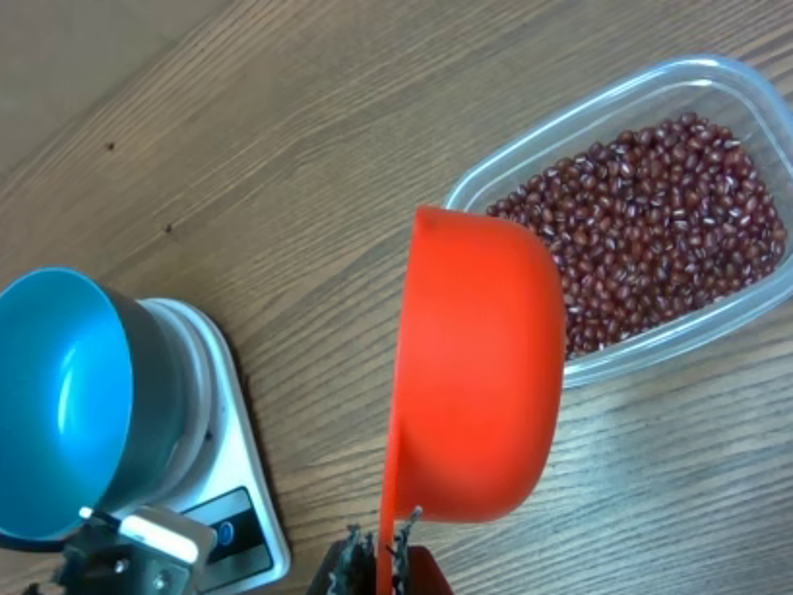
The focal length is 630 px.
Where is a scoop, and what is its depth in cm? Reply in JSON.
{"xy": [481, 336], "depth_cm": 9.4}
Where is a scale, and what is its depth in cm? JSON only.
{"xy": [214, 487], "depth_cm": 41.5}
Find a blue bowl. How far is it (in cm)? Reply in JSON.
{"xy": [72, 404], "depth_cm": 45.6}
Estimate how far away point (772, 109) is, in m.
0.252
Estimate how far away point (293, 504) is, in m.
0.413
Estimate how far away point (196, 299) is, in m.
0.473
